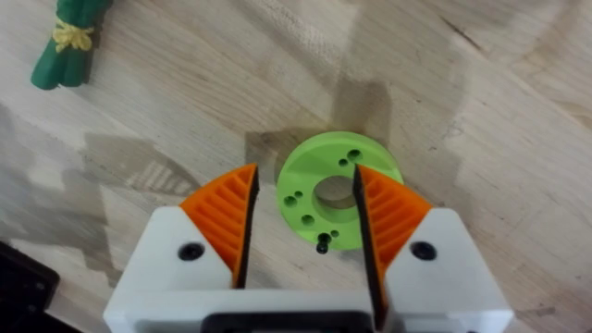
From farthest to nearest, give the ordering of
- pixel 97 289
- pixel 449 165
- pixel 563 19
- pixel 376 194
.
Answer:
pixel 97 289
pixel 449 165
pixel 563 19
pixel 376 194

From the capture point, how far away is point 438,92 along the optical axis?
0.690 feet

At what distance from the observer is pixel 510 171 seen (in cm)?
22.4

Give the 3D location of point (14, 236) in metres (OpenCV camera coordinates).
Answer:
(-0.278, 0.073, 0.329)

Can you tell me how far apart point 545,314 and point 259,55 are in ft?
0.975

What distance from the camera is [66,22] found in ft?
0.679

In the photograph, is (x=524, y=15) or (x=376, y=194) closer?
(x=376, y=194)

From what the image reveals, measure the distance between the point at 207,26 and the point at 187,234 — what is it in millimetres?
148

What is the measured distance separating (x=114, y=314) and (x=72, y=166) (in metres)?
0.235

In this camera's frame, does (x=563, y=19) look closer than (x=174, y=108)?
Yes

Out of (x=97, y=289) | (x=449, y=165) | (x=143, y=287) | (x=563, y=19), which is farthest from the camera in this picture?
(x=97, y=289)

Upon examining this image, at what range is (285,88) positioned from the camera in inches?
8.82

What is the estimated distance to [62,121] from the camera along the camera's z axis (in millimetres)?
263

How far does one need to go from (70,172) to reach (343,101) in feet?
0.771

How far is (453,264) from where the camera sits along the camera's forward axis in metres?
0.109

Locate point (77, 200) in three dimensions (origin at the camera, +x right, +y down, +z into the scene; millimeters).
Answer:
(-195, 34, 296)

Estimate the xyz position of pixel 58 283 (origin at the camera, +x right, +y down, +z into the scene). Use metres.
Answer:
(-0.250, 0.126, 0.350)

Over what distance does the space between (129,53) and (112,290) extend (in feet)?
0.798

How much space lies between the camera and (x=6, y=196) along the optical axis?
1.008 feet

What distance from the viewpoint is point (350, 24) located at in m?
0.202

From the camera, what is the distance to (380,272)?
0.364ft

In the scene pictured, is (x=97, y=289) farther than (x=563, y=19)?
Yes

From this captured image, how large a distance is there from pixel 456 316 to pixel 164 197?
24.2 centimetres
